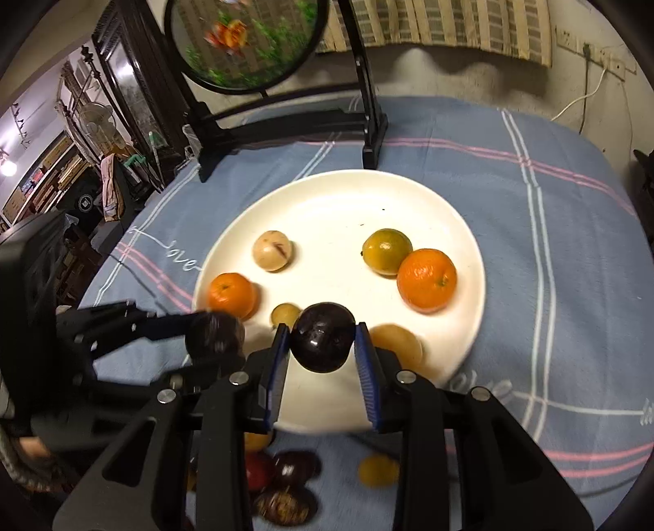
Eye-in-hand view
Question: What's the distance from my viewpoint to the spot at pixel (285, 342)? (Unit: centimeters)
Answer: It's about 10.8cm away.

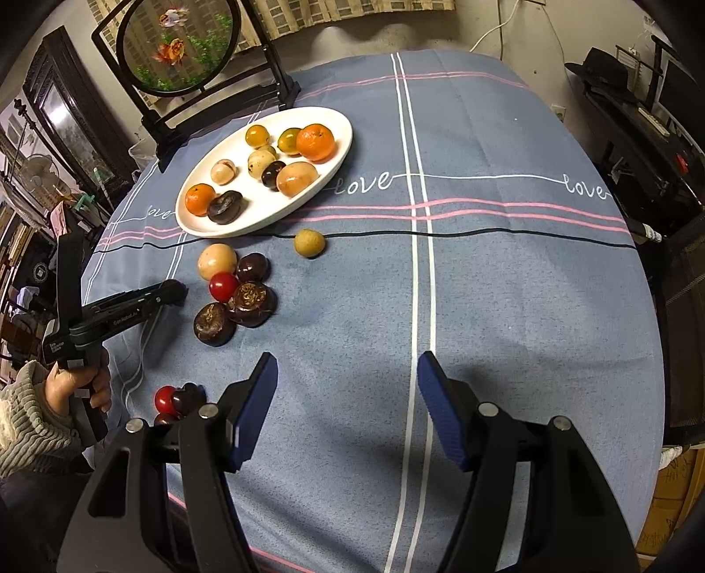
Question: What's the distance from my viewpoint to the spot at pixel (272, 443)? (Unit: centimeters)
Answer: It's about 17.7cm away.

